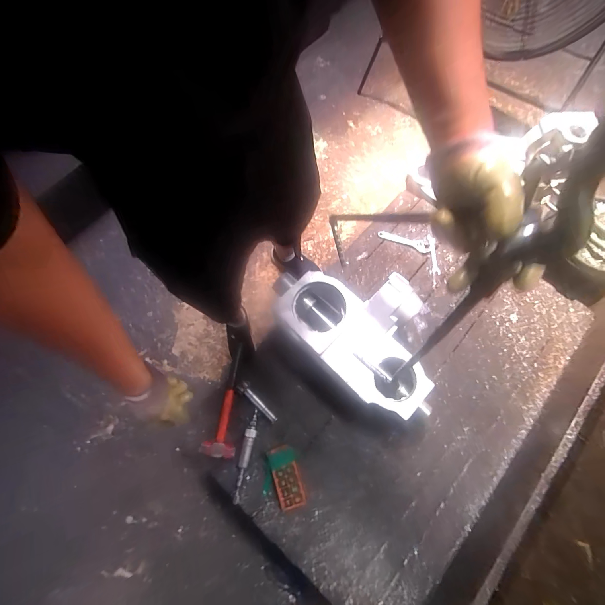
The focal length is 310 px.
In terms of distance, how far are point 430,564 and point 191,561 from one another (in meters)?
0.783

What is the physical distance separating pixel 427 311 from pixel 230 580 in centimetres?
112.0

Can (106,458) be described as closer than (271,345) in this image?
No

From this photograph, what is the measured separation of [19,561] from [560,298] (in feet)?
7.175

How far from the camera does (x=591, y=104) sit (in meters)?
1.511

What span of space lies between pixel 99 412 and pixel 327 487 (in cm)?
95.6

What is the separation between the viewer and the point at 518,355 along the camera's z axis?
3.225ft

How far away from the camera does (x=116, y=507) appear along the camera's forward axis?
3.641ft

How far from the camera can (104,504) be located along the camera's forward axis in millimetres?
1111

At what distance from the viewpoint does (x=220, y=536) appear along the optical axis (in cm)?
107.8

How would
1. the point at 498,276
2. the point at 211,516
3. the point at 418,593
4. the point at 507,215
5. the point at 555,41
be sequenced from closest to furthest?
1. the point at 507,215
2. the point at 498,276
3. the point at 418,593
4. the point at 211,516
5. the point at 555,41

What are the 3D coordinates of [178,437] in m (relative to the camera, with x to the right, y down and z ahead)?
(-0.479, 0.522, 1.181)

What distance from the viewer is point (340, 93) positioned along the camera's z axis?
63.89 inches

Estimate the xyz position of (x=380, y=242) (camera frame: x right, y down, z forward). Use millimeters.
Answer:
(283, -215, 1105)

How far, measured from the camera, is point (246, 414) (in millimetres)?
937

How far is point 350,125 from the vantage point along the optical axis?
1588 mm

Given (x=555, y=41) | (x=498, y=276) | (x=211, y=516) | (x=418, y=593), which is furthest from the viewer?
(x=555, y=41)

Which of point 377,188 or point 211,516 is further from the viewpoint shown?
point 377,188

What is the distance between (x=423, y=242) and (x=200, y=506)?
1245 mm

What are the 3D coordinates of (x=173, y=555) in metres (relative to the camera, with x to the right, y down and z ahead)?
(-0.443, 0.871, 1.053)

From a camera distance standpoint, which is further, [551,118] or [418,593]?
[551,118]

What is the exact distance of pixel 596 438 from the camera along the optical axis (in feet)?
2.424

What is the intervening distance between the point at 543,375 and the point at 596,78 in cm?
165.4
